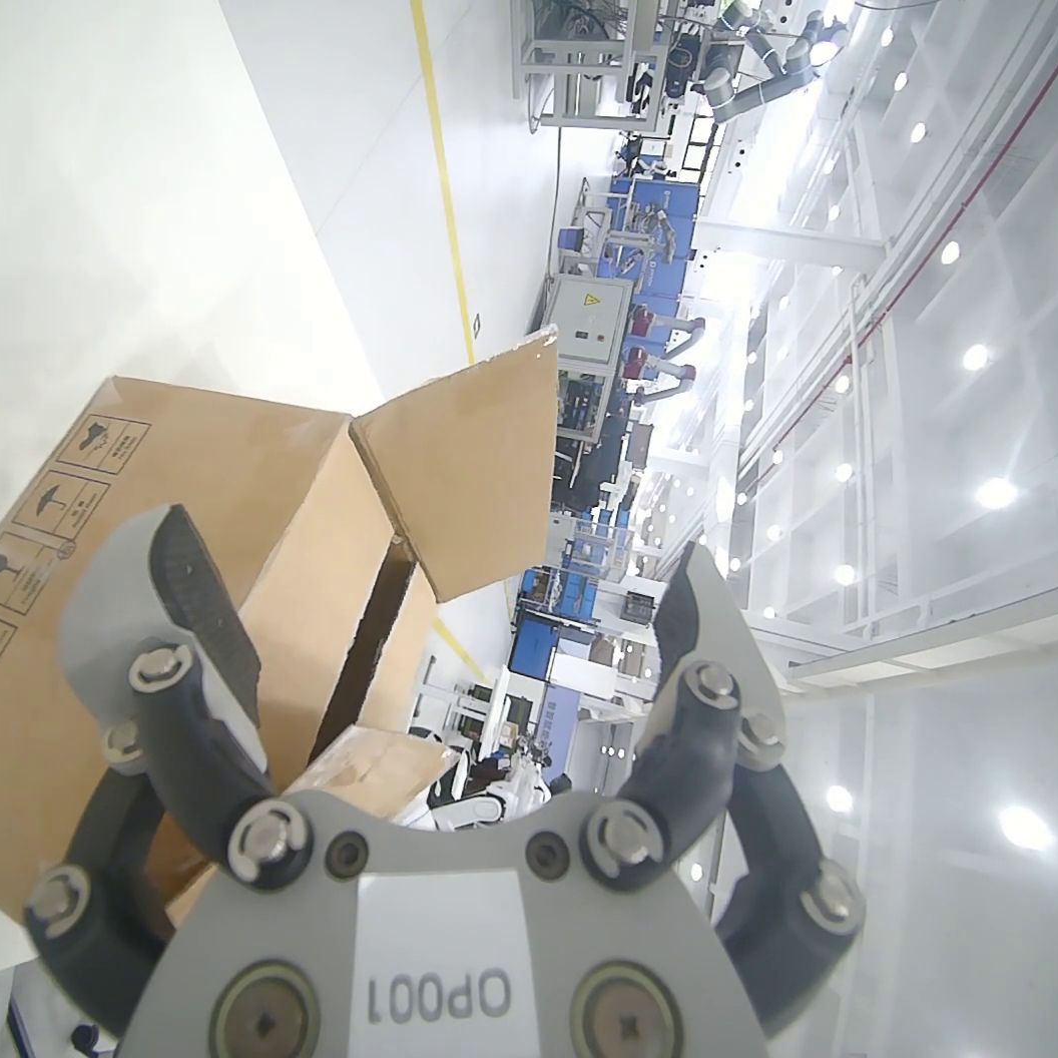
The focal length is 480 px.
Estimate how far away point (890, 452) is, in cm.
509.9
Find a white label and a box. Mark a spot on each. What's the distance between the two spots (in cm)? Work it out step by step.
White label: at (441, 946), depth ~ 5.2 cm
Box: at (339, 527), depth ~ 23.5 cm
Gap across the image ~ 7.3 cm
Depth gap = 23.5 - 5.2 = 18.3 cm
Straight-line distance = sqrt(gap across the image**2 + depth gap**2) = sqrt(7.3**2 + 18.3**2) = 19.7 cm
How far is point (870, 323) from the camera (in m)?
5.282
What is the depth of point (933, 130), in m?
4.309
